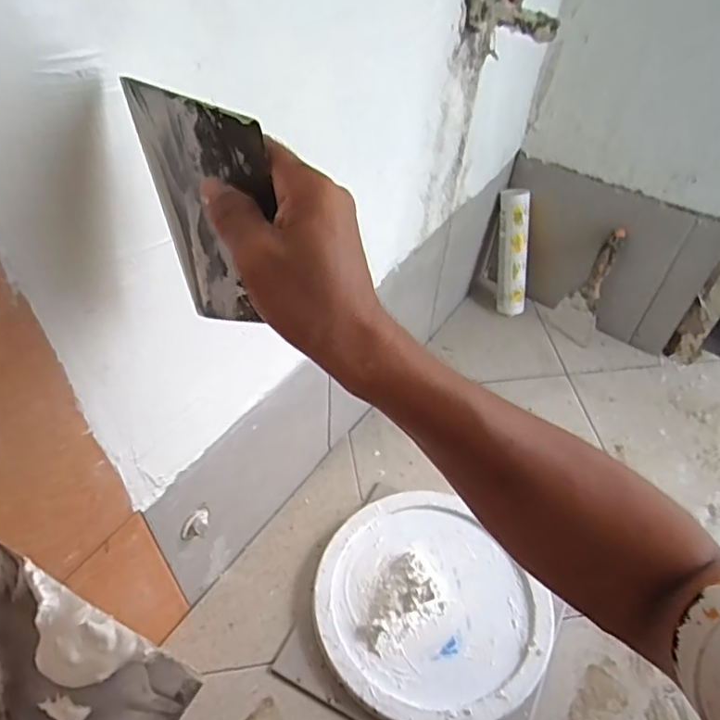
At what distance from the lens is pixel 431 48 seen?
2.060 feet

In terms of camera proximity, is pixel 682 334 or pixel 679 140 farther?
pixel 682 334

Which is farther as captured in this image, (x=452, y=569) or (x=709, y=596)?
(x=452, y=569)

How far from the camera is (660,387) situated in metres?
1.06

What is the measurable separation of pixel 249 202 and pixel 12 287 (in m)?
0.14

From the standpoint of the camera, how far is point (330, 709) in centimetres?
66.6

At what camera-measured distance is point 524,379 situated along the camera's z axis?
107.0 centimetres

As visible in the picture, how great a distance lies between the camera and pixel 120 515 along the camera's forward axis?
1.686 ft

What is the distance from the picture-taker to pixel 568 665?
702 mm

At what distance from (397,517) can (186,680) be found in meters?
0.63

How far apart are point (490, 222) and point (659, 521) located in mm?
873

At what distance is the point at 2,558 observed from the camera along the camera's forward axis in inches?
10.03

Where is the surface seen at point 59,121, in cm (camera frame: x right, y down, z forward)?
(-15.6, -12.3, 31.2)

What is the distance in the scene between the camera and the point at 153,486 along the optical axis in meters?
0.54

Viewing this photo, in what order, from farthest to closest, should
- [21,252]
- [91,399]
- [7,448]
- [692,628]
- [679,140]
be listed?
[679,140] > [91,399] > [7,448] > [21,252] > [692,628]

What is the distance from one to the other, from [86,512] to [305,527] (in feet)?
1.32

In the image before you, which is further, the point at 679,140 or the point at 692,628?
the point at 679,140

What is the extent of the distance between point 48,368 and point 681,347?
107.3 cm

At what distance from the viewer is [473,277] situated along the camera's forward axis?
118.0cm

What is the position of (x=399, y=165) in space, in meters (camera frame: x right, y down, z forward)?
(0.045, -0.220, 0.686)

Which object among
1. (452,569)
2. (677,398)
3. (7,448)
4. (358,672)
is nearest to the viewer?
(7,448)

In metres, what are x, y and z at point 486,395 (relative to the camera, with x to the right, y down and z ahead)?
(0.071, 0.020, 0.328)

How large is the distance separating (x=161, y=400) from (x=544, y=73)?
0.81 metres
